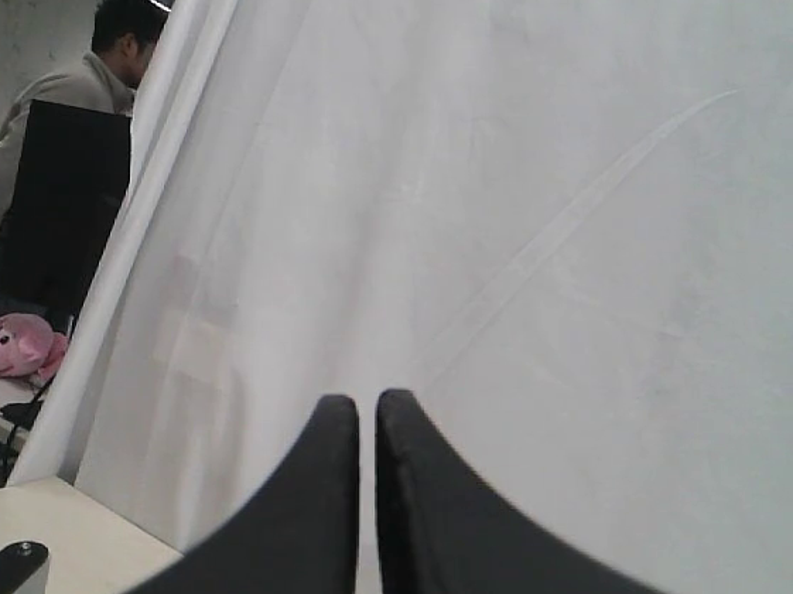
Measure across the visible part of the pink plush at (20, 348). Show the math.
True size ≈ 11.0 cm
Endpoints: (15, 377), (27, 314)
Apparent size = √((27 − 15)² + (377 − 314)²) = 64 px
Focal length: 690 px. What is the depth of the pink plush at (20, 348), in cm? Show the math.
Depth = focal length × true size / apparent size = 690 × 11.0 / 64 = 118.6 cm
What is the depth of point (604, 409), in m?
0.678
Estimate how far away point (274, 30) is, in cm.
85.9
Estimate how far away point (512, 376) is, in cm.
71.3
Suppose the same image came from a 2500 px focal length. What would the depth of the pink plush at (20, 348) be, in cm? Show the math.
Depth = focal length × true size / apparent size = 2500 × 11.0 / 64 = 429.7 cm
